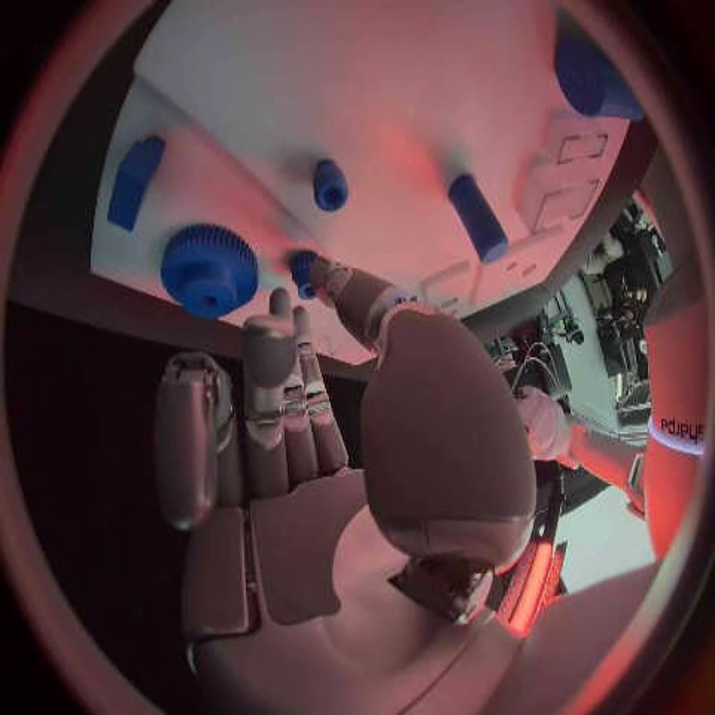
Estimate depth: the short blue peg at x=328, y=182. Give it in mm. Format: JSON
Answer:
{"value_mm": 62}
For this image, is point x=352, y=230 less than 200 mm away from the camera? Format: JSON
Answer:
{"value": true}
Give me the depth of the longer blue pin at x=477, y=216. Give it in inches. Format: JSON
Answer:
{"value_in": 3.0}
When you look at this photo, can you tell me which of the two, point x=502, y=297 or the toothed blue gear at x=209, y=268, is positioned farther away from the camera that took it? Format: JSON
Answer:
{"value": "point x=502, y=297"}
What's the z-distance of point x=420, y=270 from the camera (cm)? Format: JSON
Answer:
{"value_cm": 16.2}
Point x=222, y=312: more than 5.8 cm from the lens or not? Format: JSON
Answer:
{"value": true}
